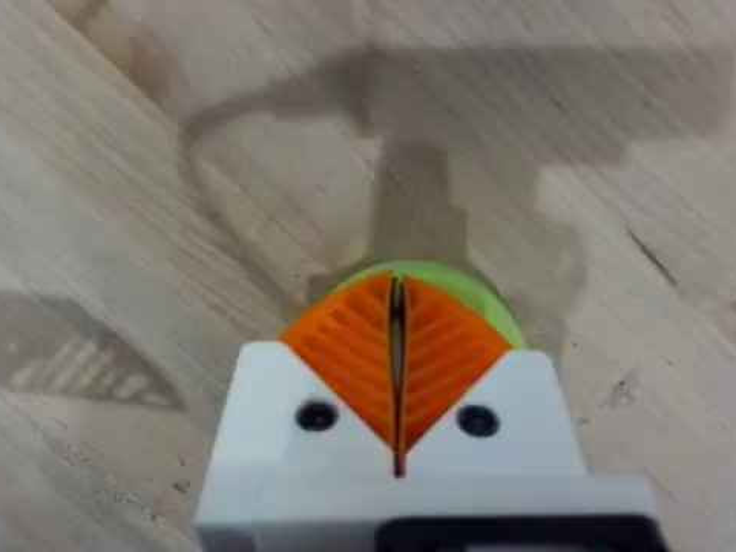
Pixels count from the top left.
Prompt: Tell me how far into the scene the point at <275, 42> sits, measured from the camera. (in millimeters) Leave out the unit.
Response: 198

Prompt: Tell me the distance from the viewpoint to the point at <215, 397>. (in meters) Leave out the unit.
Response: 0.237

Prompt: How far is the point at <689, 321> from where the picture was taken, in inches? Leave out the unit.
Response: 8.7

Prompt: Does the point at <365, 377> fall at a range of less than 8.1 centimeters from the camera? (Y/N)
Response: N

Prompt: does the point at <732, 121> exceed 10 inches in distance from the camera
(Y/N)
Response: N

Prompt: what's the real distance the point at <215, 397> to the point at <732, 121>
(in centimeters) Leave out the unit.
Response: 22.7

